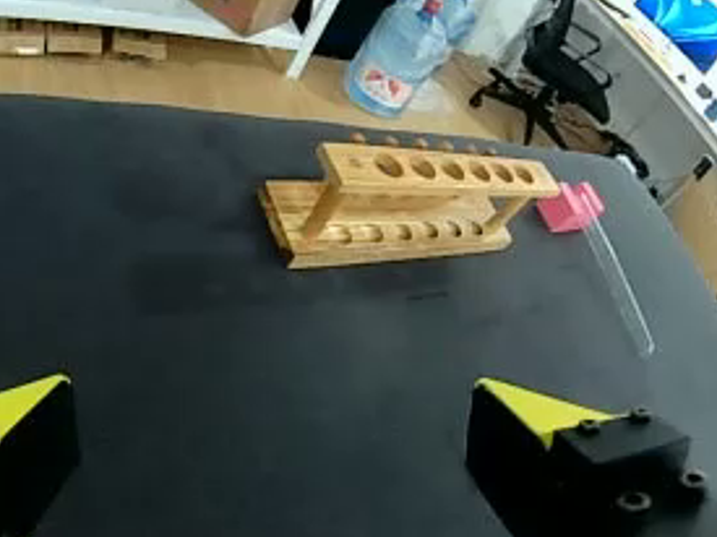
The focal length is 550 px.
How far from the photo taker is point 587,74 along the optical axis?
2.318m

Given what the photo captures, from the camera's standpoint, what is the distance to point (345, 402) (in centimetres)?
33.1

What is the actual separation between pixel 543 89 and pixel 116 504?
2.578m

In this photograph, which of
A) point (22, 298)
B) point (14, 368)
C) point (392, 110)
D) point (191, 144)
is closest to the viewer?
point (14, 368)

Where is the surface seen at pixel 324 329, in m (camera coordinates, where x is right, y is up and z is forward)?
(-0.021, -0.040, 0.354)

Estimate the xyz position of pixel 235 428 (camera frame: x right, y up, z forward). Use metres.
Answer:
(-0.063, -0.088, 0.284)

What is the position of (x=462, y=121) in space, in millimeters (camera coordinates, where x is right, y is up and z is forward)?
(473, 636, 2346)

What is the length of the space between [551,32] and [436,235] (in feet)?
6.796

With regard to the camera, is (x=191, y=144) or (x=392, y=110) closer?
(x=191, y=144)

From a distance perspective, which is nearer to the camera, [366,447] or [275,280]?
[366,447]

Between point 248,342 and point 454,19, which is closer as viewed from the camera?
point 248,342

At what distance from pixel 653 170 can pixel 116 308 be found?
2.974 metres

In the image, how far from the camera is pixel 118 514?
8.83 inches

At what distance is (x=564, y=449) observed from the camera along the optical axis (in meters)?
0.080

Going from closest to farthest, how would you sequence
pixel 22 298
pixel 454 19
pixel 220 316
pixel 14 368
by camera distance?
pixel 14 368 → pixel 22 298 → pixel 220 316 → pixel 454 19

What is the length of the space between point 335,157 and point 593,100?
2244 millimetres

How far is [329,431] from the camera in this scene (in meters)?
0.314

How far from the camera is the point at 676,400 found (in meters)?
0.543

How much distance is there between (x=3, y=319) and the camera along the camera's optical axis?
9.51 inches

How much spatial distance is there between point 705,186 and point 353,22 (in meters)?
1.472

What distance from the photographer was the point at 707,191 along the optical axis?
1.652 metres

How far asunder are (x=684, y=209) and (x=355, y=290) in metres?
1.812

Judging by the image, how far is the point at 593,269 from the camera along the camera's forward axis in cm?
59.7
